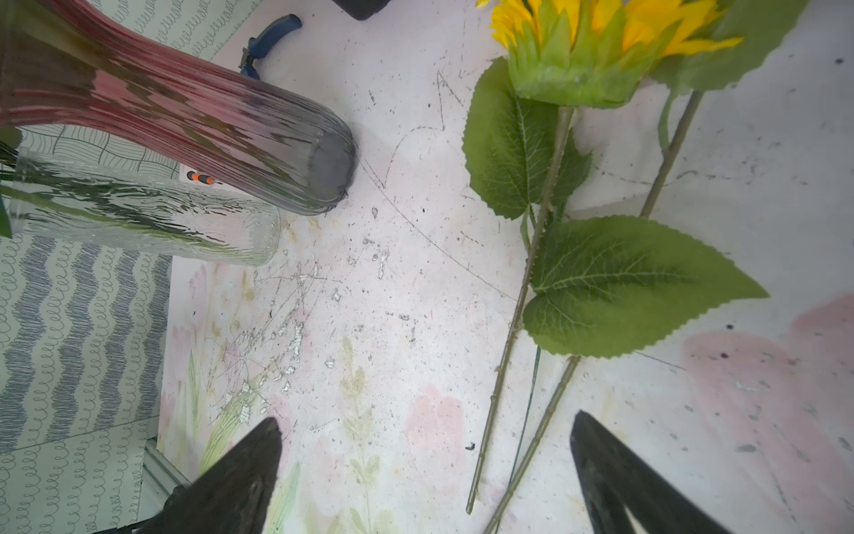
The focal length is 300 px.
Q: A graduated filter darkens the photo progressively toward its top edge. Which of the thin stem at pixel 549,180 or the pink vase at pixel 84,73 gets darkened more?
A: the pink vase
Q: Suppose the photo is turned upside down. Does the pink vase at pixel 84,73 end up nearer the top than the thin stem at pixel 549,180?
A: no
